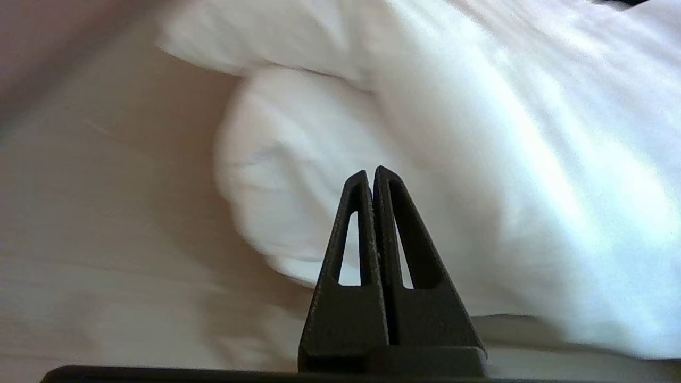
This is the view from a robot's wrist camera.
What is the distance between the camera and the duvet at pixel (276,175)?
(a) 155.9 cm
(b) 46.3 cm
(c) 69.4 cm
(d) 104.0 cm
b
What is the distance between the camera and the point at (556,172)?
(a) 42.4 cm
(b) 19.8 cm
a
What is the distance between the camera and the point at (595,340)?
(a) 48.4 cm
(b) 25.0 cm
a
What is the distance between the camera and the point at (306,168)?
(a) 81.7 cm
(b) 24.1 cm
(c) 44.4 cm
c
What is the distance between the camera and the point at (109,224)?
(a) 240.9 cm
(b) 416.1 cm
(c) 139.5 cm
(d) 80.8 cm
d
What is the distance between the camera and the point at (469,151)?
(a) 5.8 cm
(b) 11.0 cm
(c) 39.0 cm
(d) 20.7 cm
c
